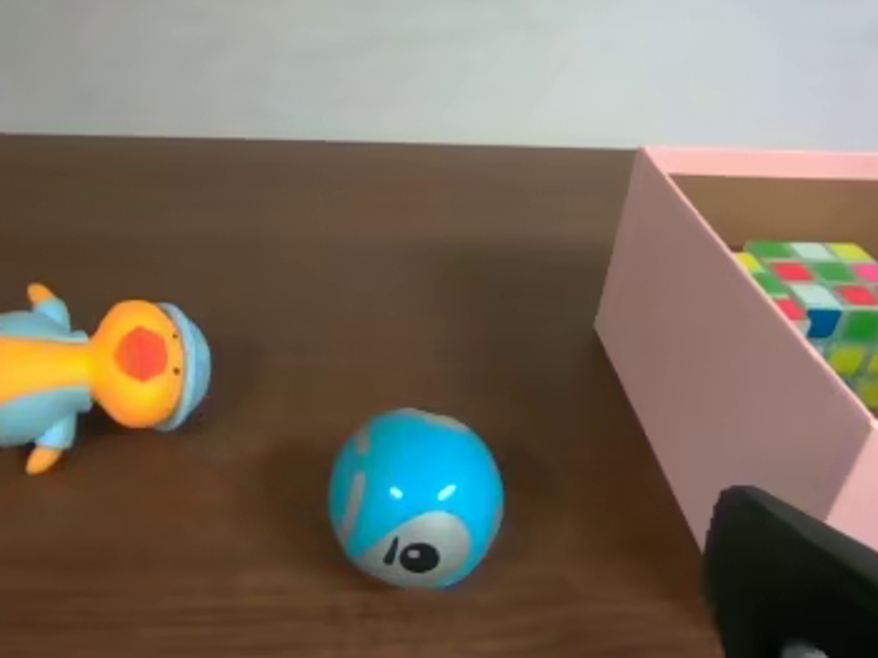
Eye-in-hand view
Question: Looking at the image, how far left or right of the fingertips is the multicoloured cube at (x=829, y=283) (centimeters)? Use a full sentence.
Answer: The TCP must translate sideways to align with the multicoloured cube at (x=829, y=283), by 22.1cm right.

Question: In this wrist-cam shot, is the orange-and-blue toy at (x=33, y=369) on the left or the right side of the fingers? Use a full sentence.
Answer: To bring the tool in line with the orange-and-blue toy at (x=33, y=369), nudge it left.

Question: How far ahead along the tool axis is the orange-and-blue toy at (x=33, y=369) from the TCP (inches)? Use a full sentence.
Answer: Depth-wise, along the approach, the orange-and-blue toy at (x=33, y=369) lies in front of the fingers by 7.4in.

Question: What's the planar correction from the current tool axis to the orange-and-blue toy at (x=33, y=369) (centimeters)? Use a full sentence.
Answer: The in-plane displacement from the gripper axis to the orange-and-blue toy at (x=33, y=369) amounts to 11.3cm left and 10.7cm down.

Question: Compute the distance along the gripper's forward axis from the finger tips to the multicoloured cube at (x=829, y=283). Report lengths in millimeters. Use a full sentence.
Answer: Measured along the approach axis, the fingertips are short of the multicoloured cube at (x=829, y=283) by 242mm.

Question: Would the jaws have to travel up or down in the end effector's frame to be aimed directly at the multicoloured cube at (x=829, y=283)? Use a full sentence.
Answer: In the gripper's own frame, the vertical direction toward the multicoloured cube at (x=829, y=283) is down.

